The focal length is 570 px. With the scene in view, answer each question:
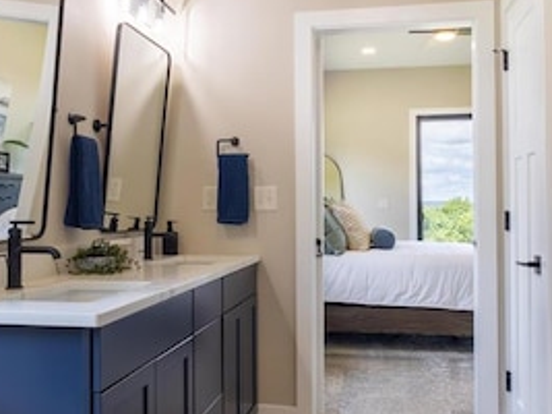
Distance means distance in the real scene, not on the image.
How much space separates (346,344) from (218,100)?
2523mm

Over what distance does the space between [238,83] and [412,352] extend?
2579mm

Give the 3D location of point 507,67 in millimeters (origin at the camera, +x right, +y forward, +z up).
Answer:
(1096, 2731, 663)

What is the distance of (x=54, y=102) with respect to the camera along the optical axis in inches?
82.3

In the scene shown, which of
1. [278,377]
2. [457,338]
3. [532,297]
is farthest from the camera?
[457,338]

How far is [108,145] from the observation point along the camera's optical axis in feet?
8.37

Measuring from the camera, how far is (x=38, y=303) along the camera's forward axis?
1.49m

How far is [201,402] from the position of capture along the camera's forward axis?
2090mm

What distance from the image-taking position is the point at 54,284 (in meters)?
1.96

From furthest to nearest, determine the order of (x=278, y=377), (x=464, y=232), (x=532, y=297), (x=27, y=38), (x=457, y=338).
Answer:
(x=464, y=232)
(x=457, y=338)
(x=278, y=377)
(x=532, y=297)
(x=27, y=38)

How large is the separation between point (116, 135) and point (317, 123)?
3.41 ft

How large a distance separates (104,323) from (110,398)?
0.20 m

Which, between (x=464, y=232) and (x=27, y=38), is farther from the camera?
(x=464, y=232)

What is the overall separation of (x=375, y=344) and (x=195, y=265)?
8.50ft

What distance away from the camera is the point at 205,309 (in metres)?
2.18

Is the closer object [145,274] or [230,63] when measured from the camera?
[145,274]

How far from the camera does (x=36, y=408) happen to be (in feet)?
4.45

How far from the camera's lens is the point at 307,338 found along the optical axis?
2.95 m

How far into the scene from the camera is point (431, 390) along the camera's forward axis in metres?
3.57

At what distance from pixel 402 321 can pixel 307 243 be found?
172 cm

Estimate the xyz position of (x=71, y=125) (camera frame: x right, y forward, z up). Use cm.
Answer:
(-83, 229, 33)

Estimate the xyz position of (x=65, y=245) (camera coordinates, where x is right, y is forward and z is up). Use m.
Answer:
(-0.85, 2.30, -0.15)

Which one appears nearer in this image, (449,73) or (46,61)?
(46,61)
